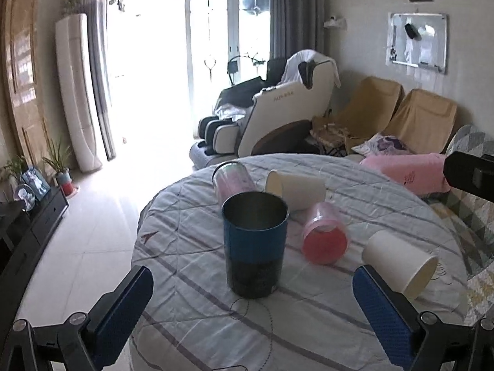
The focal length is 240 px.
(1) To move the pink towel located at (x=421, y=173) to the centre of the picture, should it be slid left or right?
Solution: Left
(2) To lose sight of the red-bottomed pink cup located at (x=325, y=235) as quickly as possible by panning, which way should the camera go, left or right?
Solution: Left
